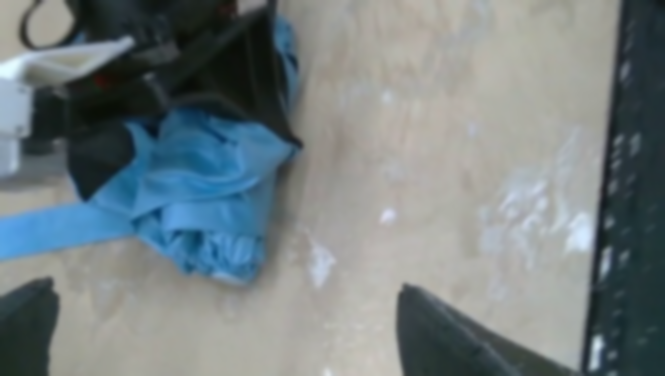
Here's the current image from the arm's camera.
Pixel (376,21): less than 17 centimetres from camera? no
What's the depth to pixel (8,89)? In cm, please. 18.5 centimetres
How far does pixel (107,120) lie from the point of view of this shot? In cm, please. 26.6 centimetres
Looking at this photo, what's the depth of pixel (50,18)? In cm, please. 43.4 centimetres
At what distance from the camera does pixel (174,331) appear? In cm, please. 34.0 centimetres
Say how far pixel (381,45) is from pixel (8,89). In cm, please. 25.0 centimetres
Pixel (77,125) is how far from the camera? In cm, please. 26.3 centimetres
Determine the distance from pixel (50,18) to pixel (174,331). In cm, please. 26.7 centimetres
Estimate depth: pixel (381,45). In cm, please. 38.6 centimetres
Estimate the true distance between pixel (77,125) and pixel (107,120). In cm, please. 1.4 centimetres
